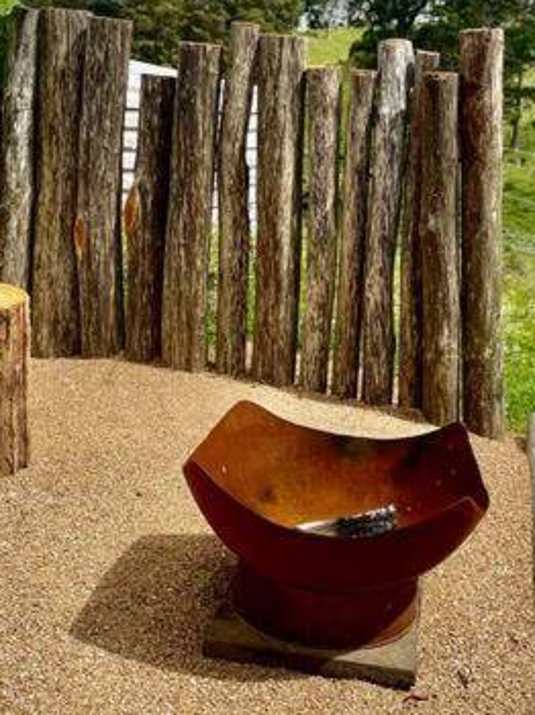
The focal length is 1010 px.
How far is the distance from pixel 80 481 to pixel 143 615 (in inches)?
38.5

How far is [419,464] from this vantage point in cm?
351

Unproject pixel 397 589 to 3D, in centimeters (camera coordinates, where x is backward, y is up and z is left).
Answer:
(-321, -72, -41)

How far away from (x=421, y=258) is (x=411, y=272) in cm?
11

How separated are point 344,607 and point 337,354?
2509mm

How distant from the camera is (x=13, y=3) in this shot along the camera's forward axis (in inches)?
180

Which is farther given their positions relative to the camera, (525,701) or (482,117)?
(482,117)

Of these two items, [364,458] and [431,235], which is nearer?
[364,458]

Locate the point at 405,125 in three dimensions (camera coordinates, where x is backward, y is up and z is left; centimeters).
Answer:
(-521, 121, -72)

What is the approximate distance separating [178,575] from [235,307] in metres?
2.18

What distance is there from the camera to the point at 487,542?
4.15 metres

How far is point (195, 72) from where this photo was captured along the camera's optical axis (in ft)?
17.4

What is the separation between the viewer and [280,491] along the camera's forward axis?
351 centimetres

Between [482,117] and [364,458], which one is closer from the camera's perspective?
[364,458]

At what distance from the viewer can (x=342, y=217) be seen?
5442 millimetres

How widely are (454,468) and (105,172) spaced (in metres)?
2.86

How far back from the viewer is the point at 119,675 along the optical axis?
3.05m

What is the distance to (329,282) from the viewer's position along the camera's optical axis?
547cm

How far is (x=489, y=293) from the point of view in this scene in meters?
5.16

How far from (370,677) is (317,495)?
0.65m

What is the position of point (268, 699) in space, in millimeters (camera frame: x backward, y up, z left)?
(-2988, -980, -5)
